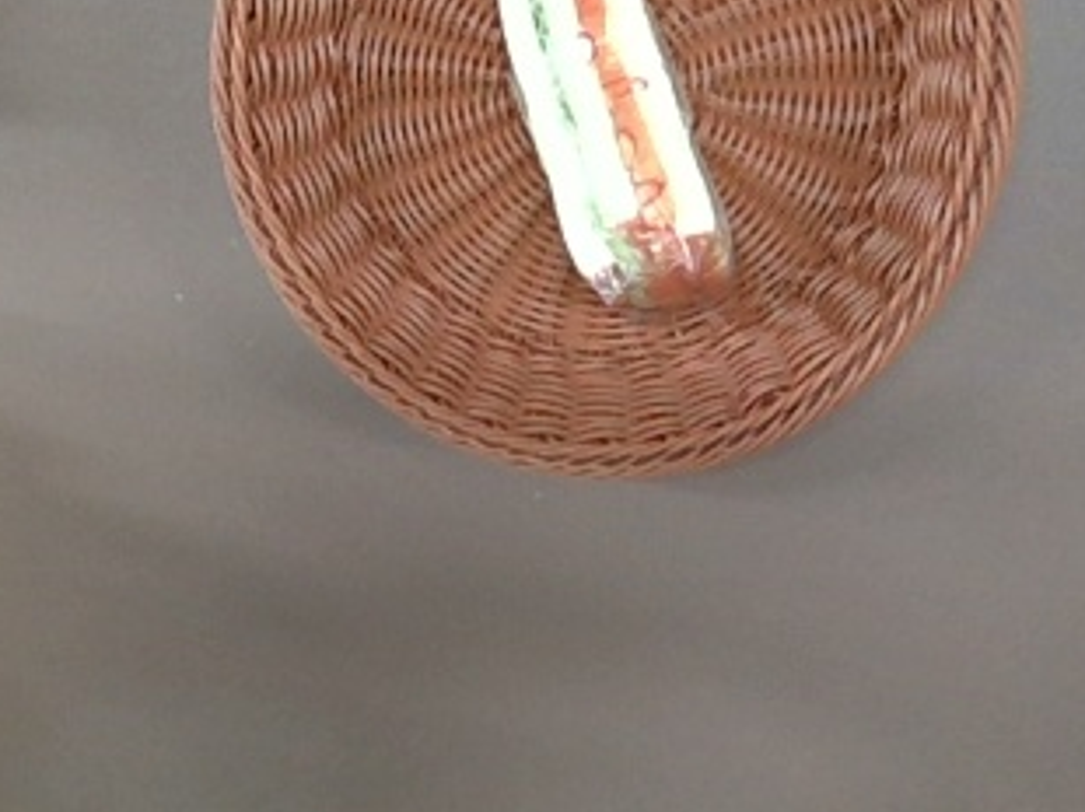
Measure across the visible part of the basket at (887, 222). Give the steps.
Actual size ≈ 29.2 cm
Edge pixels: (211, 84), (1016, 84)
Size in pixels = 1016 − 211 = 805 px
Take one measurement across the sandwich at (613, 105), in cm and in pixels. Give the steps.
Actual size ≈ 5.0 cm
Edge pixels: (530, 134), (672, 86)
Size in pixels = √((672 − 530)² + (134 − 86)²) = 150 px
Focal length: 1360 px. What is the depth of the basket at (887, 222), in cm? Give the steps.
Depth = focal length × actual size ÷ size in pixels = 1360 × 29.2 ÷ 805 = 49.3 cm
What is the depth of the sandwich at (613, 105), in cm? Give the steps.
Depth = focal length × actual size ÷ size in pixels = 1360 × 5.0 ÷ 150 = 45.3 cm
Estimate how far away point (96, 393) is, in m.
0.61
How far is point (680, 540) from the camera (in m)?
0.60
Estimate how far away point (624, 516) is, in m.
0.60
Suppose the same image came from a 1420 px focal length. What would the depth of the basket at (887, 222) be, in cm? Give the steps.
Depth = focal length × actual size ÷ size in pixels = 1420 × 29.2 ÷ 805 = 51.5 cm
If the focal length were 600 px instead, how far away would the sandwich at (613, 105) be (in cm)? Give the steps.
Depth = focal length × actual size ÷ size in pixels = 600 × 5.0 ÷ 150 = 20.0 cm
